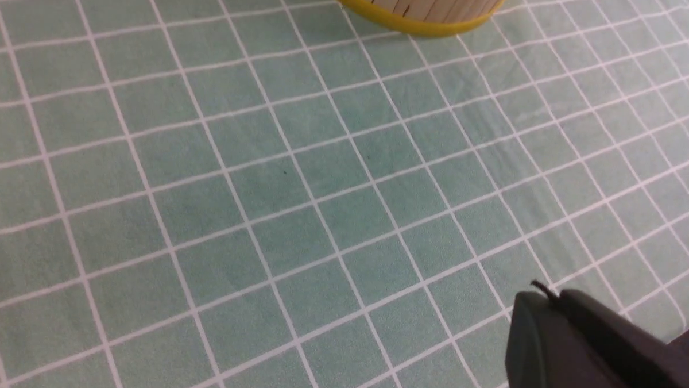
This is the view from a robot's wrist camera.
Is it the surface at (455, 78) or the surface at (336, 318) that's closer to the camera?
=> The surface at (336, 318).
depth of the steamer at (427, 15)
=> 42.8 cm.
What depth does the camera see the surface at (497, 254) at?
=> 37.9 cm.
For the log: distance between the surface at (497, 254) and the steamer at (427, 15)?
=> 20.2 cm.
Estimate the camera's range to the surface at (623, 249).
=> 41.7 cm.
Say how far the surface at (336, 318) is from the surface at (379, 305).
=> 3.1 cm.
